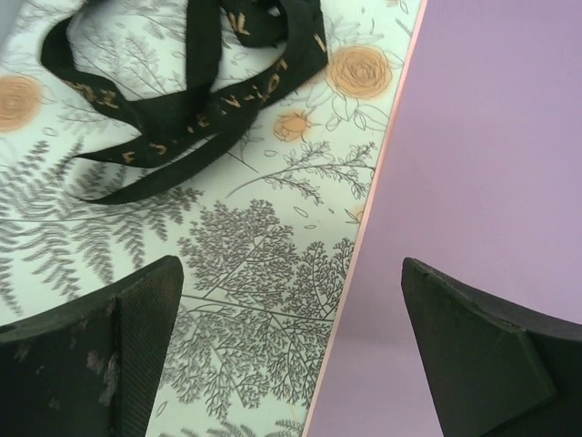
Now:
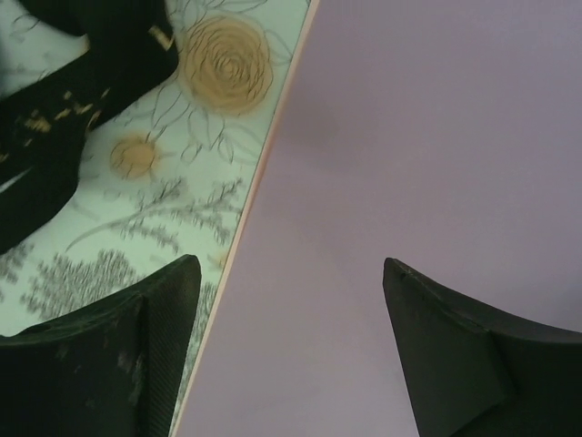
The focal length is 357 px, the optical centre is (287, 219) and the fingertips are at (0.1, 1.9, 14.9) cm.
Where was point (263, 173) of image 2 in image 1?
[390, 137]
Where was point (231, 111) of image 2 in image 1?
[363, 96]
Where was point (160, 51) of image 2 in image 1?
[319, 50]
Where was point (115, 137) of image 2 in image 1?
[279, 113]
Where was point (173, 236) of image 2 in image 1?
[315, 188]
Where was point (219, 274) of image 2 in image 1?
[356, 227]
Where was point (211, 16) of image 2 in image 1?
[348, 46]
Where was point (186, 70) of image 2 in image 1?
[332, 73]
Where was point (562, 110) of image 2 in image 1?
out of view
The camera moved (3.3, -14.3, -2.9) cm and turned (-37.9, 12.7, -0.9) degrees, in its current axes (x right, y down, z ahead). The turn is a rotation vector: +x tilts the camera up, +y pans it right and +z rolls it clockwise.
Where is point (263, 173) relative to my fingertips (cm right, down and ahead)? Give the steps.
Match in image 1: (390, 137)
Lens distortion: small
Without the rotation = (390, 137) rotated by (37.9, -12.7, 0.9) degrees = (340, -201)
Shift in y = -201 - 173 = -374 px
Pixels from centre = -201 - 219 = -420 px
Depth = (focal length * move down - pixels from centre * move ahead) / shift = (357 * (-14.3) - (-420) * (-2.9)) / (-374) = (-5105.1 - 1218) / (-374) = -6323.1 / (-374) = 16.9 cm
Right of the camera = (x - centre x) * depth / focal length = (263 - 287) * 16.9 / 357 = -1.1 cm
Down from the camera = (y - centre y) * depth / focal length = (173 - 219) * 16.9 / 357 = -2.2 cm
Offset = (right, down, depth) - fingertips = (-1.1, -2.2, 16.9) - (0.1, 1.9, 14.9) = (-1.2, -4.1, 2.0) cm
Between the fingers? no
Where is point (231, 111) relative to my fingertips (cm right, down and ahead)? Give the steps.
Match in image 1: (363, 96)
Lens distortion: small
Without the rotation = (363, 96) rotated by (37.9, -12.7, 0.9) degrees = (310, -312)
Shift in y = -312 - 111 = -423 px
Pixels from centre = -312 - 219 = -531 px
Depth = (focal length * move down - pixels from centre * move ahead) / shift = (357 * (-14.3) - (-531) * (-2.9)) / (-423) = (-5105.1 - 1539.9) / (-423) = -6645 / (-423) = 15.7 cm
Right of the camera = (x - centre x) * depth / focal length = (231 - 287) * 15.7 / 357 = -2.5 cm
Down from the camera = (y - centre y) * depth / focal length = (111 - 219) * 15.7 / 357 = -4.7 cm
Offset = (right, down, depth) - fingertips = (-2.5, -4.7, 15.7) - (0.1, 1.9, 14.9) = (-2.6, -6.6, 0.8) cm
Between the fingers? no
